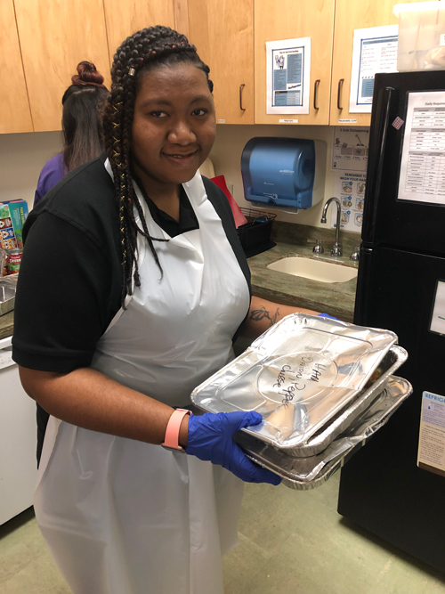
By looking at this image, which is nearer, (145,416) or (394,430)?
(145,416)

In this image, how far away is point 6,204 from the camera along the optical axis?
2.10 metres

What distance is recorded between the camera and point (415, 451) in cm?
144

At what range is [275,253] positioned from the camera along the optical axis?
7.89ft

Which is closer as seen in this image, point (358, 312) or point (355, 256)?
point (358, 312)

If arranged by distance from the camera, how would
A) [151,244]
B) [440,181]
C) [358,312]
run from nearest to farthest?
[151,244], [440,181], [358,312]

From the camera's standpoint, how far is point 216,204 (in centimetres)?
110

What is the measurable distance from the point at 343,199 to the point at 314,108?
1.84ft

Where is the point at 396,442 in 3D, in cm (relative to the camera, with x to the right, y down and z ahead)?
(57, 47, 148)

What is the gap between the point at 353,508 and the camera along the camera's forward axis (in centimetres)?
170

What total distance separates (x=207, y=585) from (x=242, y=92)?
189cm

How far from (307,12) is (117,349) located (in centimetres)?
156

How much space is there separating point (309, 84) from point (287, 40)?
201 millimetres

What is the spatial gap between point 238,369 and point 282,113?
1416 mm

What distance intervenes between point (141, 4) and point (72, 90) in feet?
2.05

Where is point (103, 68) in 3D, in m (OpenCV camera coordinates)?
(-0.52, -0.99, 1.97)

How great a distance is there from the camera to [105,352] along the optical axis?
909mm

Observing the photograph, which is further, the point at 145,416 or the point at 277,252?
the point at 277,252

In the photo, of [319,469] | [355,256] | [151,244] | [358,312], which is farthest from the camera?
[355,256]

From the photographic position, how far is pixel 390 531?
5.28ft

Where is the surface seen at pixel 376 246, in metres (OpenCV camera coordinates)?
(0.46, -0.15, 1.35)

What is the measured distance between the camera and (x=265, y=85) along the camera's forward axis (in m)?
1.98

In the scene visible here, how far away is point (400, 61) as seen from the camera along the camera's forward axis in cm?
123
